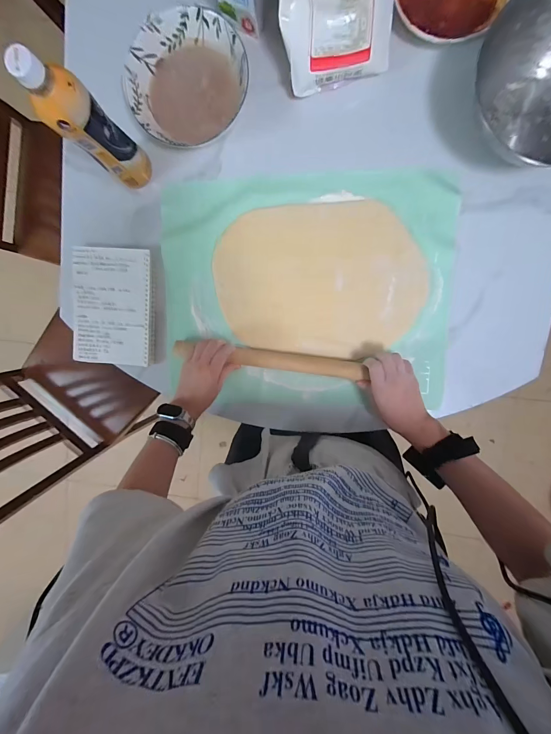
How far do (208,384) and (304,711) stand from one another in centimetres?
37.1

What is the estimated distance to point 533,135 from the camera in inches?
17.37

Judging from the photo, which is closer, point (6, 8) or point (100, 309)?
point (100, 309)

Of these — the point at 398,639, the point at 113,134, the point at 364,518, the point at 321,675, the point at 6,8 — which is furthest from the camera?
the point at 6,8

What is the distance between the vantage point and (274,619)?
19.4 centimetres

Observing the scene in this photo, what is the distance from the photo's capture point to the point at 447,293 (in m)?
0.497

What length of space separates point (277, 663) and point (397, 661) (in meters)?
0.072

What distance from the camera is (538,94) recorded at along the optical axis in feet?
1.361

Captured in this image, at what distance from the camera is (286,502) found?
29.3cm

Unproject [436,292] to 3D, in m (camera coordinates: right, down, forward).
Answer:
(0.268, -0.124, 0.505)

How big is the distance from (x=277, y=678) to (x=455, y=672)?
0.342 ft

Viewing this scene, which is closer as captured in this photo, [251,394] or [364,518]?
[364,518]

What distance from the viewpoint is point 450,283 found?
0.494 metres

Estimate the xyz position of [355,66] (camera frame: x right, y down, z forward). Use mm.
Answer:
(112, -420, 424)

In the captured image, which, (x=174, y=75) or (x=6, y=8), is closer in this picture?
(x=174, y=75)

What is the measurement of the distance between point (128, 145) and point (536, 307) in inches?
26.12

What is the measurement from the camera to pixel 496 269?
0.476 m

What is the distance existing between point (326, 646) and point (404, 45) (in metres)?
0.685

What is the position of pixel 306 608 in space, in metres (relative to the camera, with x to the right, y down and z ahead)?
(0.020, 0.158, 0.199)

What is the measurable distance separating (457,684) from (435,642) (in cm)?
2.0

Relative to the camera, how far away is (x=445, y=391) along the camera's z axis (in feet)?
1.667

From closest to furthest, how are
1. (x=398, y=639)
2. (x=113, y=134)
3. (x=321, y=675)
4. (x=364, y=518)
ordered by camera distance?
1. (x=321, y=675)
2. (x=398, y=639)
3. (x=364, y=518)
4. (x=113, y=134)

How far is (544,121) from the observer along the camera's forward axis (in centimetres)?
42.5
